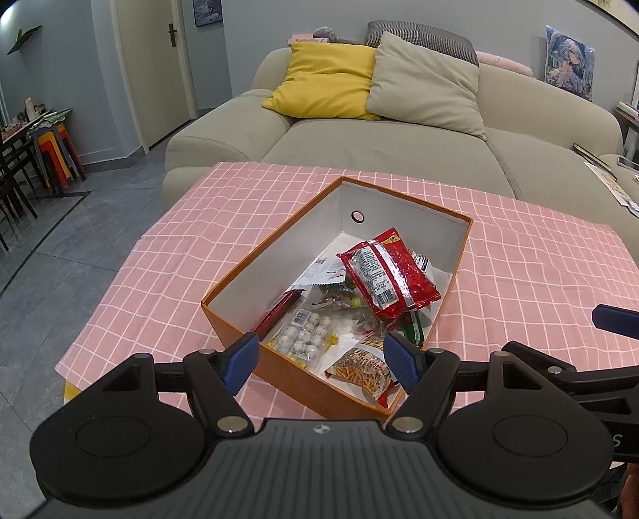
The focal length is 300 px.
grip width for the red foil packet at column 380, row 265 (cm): 7.7
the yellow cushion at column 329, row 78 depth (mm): 937
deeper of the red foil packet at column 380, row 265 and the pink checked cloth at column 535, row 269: pink checked cloth
